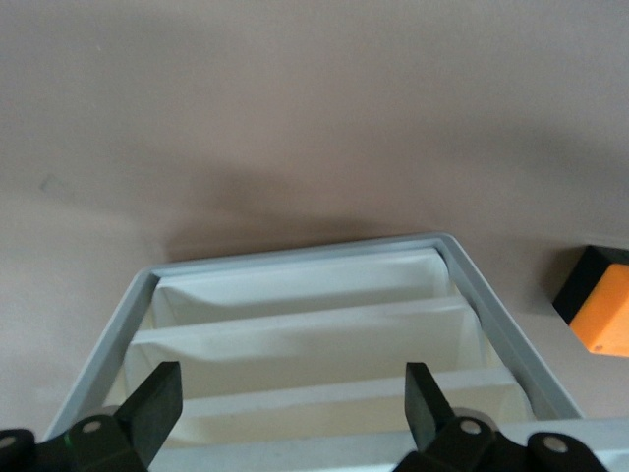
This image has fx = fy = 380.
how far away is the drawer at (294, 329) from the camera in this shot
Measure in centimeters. Somewhere near 27.8cm.
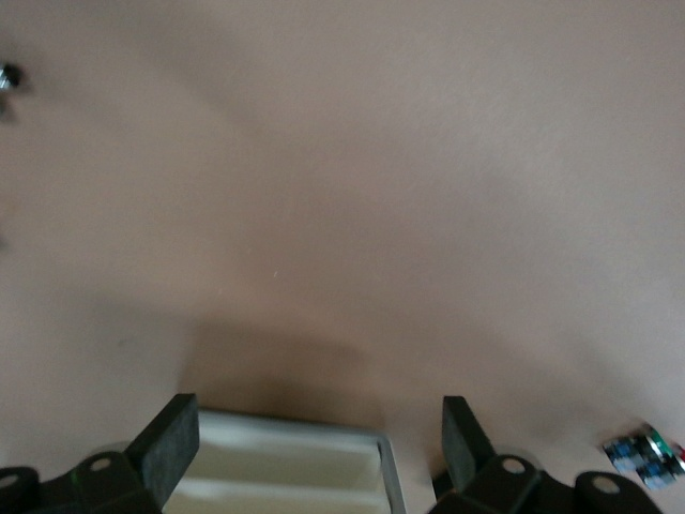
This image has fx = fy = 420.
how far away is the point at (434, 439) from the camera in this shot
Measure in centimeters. Somewhere near 58.0cm.
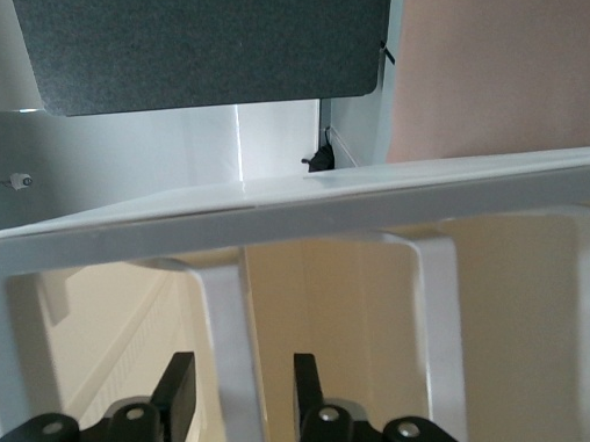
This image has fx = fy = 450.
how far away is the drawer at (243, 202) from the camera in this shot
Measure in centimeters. Somewhere near 13.4cm.
